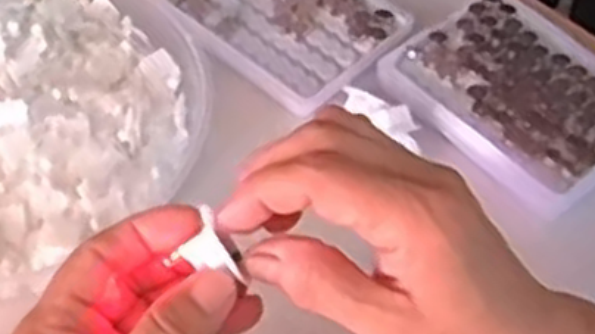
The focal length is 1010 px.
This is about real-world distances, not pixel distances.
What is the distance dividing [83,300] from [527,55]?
0.322 metres

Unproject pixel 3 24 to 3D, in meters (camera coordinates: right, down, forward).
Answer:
(-0.172, -0.084, 0.577)

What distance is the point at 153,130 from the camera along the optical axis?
21.51 inches

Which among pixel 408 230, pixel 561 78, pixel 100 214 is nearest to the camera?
pixel 408 230

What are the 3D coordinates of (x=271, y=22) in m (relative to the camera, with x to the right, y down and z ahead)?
(-0.015, -0.087, 0.604)

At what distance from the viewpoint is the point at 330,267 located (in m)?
0.346

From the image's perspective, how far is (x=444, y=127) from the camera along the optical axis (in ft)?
1.822

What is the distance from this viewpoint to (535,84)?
22.16 inches

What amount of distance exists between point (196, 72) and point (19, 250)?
14.0 centimetres

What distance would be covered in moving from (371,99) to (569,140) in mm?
104

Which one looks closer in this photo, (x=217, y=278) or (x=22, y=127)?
(x=217, y=278)

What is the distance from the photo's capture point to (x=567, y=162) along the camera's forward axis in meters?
0.527

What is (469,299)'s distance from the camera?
1.115 ft

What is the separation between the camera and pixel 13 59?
0.559 metres

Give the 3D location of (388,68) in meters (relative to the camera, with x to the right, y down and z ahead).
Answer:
(0.051, -0.056, 0.571)

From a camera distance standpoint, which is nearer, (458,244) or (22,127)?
(458,244)

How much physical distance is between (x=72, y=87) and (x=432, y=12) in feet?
0.753

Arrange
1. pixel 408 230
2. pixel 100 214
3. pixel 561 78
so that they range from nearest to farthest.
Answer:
pixel 408 230 < pixel 100 214 < pixel 561 78

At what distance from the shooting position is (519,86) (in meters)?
0.562

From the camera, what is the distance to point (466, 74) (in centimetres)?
56.7

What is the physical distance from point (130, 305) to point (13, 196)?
0.525 ft

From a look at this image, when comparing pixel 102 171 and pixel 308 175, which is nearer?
pixel 308 175

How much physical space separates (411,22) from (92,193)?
0.711 feet
